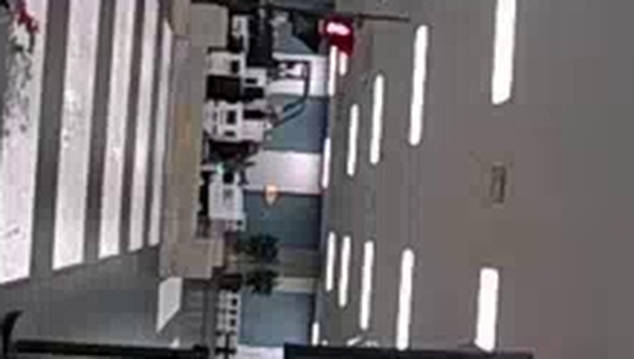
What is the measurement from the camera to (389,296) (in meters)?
7.277

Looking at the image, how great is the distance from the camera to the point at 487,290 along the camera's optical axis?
4477mm

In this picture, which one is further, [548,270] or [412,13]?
[412,13]

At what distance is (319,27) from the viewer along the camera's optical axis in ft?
22.987

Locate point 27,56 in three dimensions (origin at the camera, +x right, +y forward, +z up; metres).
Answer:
(-1.252, 2.623, 0.534)

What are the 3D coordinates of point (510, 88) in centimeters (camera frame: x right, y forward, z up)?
(128.8, 441.6, 60.5)

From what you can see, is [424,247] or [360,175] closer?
[424,247]

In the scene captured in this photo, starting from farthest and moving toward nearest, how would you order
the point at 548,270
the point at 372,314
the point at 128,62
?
the point at 372,314 > the point at 128,62 > the point at 548,270

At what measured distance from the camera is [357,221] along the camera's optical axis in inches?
378.42

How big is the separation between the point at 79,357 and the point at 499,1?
3729mm

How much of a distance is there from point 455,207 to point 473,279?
765 millimetres

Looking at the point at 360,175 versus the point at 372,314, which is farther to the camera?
the point at 360,175

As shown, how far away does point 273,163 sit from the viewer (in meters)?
13.089

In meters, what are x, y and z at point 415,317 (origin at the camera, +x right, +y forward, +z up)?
(0.947, 6.191, -1.355)

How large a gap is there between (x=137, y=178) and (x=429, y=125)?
2929 millimetres

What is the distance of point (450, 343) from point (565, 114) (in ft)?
7.504

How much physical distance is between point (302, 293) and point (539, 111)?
31.292ft

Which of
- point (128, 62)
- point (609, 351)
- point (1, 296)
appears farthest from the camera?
point (128, 62)

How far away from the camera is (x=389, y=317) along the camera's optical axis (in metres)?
7.167

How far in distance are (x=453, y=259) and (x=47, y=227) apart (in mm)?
3355

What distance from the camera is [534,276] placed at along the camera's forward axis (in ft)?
12.410

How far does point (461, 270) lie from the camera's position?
5016 millimetres

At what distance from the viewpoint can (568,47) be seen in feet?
11.947
